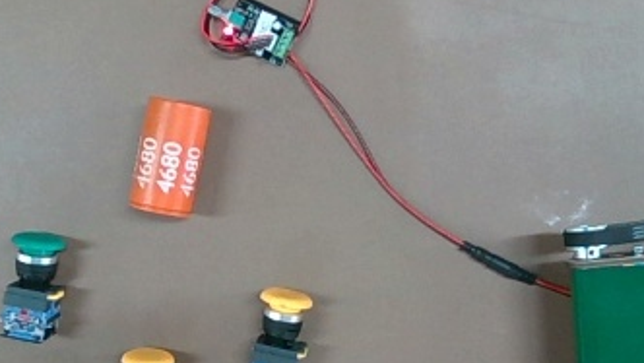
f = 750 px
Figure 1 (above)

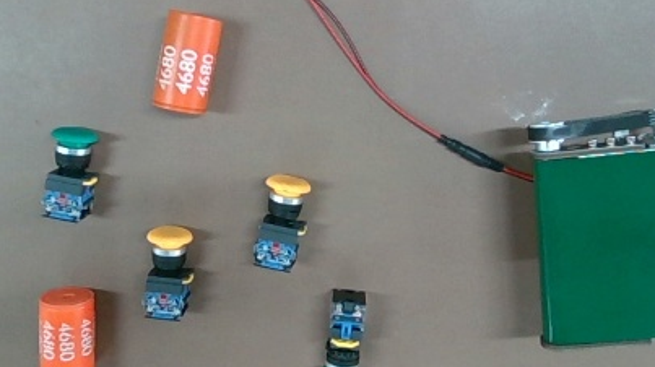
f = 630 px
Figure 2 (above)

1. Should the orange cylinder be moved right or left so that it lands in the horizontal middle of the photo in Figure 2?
right
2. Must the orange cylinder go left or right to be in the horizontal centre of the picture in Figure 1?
right
